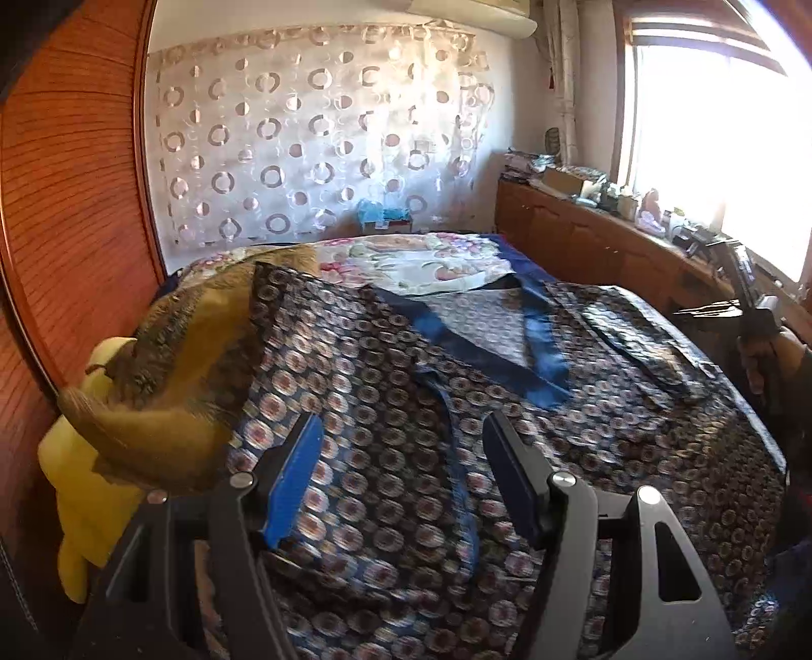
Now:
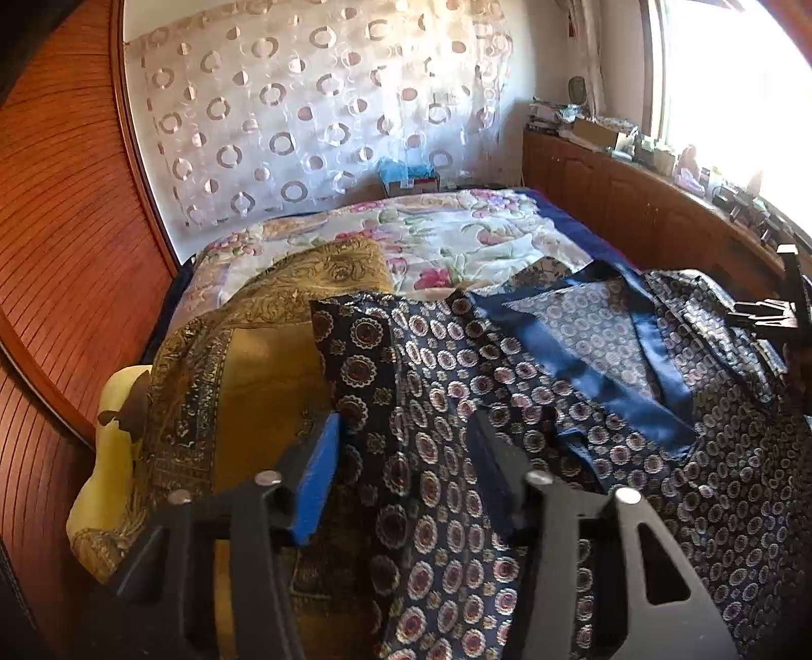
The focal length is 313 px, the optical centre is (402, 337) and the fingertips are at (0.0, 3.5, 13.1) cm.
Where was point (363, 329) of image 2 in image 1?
[277, 275]
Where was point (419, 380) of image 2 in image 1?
[313, 320]
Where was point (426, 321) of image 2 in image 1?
[334, 295]
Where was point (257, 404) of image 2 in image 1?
[211, 325]
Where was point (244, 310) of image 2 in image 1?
[215, 279]
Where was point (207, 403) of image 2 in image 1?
[181, 324]
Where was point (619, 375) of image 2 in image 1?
[493, 348]
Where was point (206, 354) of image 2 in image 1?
[186, 300]
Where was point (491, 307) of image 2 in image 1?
[391, 297]
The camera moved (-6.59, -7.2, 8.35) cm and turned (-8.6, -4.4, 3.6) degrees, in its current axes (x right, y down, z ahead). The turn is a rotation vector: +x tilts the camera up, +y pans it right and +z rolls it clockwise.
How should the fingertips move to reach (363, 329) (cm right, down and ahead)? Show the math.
Same point in image 1: (277, 275)
Lens distortion: small
Without the rotation = (277, 275) rotated by (8.6, 4.4, -3.6) degrees = (295, 234)
Shift in y = 234 − 329 = -95 px
Pixels from centre = 234 − 337 = -103 px
Depth = (focal length × move down − pixels from centre × move ahead) / shift = (313 × (-7.2) − (-103) × 8.35) / (-95) = (-2253.6 − (-860.05)) / (-95) = -1393.55 / (-95) = 14.7 cm
Right of the camera = (x − centre x) × depth / focal length = (363 − 402) × 14.7 / 313 = -1.8 cm
Down from the camera = (y − centre y) × depth / focal length = (329 − 337) × 14.7 / 313 = -0.4 cm
Offset = (right, down, depth) − fingertips = (-1.8, -0.4, 14.7) − (0.0, 3.5, 13.1) = (-1.8, -3.9, 1.6) cm
Would the fingertips close on that exact spot? no
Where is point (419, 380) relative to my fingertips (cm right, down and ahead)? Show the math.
Same point in image 1: (313, 320)
Lens distortion: small
Without the rotation = (313, 320) rotated by (8.6, 4.4, -3.6) degrees = (335, 278)
Shift in y = 278 − 380 = -102 px
Pixels from centre = 278 − 337 = -59 px
Depth = (focal length × move down − pixels from centre × move ahead) / shift = (313 × (-7.2) − (-59) × 8.35) / (-102) = (-2253.6 − (-492.65)) / (-102) = -1760.95 / (-102) = 17.3 cm
Right of the camera = (x − centre x) × depth / focal length = (419 − 402) × 17.3 / 313 = 0.9 cm
Down from the camera = (y − centre y) × depth / focal length = (380 − 337) × 17.3 / 313 = 2.4 cm
Offset = (right, down, depth) − fingertips = (0.9, 2.4, 17.3) − (0.0, 3.5, 13.1) = (0.9, -1.1, 4.2) cm
Would the fingertips close on that exact spot? no
